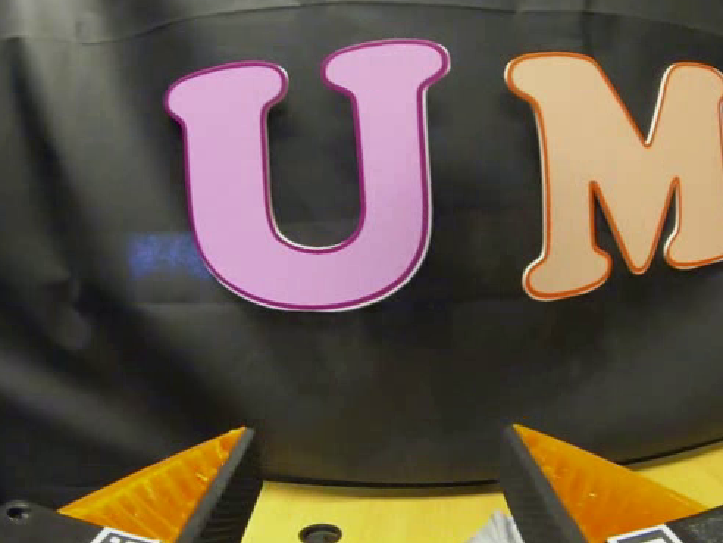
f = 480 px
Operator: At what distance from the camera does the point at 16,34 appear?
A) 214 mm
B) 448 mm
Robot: B)
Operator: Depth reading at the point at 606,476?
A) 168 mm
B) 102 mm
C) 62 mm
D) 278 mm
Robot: B)
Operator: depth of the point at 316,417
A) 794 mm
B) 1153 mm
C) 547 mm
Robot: C)
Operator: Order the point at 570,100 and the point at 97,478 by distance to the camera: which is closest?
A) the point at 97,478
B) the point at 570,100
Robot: B)
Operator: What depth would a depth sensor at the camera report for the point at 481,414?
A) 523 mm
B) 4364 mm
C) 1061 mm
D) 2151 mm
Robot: A)
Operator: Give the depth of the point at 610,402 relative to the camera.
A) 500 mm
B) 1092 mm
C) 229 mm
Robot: A)
